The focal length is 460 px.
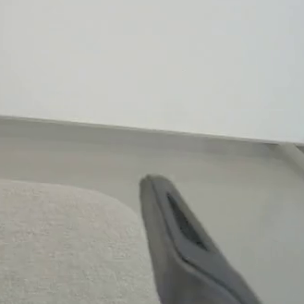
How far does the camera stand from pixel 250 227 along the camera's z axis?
121.3 centimetres

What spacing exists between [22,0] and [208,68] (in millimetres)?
533

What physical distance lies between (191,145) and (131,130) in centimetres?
19.6

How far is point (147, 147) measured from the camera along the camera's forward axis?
1.380 metres

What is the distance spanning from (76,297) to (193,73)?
3.239ft

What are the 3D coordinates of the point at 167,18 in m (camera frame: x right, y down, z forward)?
(0.037, -0.324, 1.149)

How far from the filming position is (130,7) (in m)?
1.097

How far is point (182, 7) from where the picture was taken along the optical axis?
3.775 feet

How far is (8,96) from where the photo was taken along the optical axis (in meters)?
1.098

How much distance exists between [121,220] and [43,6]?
0.699 metres

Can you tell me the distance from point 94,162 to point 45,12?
16.23 inches

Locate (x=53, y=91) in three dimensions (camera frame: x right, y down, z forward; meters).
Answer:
(-0.246, -0.153, 1.141)

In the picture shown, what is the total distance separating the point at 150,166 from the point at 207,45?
1.142ft

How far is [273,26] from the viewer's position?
4.205ft

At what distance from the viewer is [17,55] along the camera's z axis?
1048 mm

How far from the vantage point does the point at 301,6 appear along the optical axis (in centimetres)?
128.0

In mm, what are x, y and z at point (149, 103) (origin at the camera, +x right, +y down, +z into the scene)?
(-9, -133, 1274)

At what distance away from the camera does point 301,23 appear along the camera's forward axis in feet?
4.293
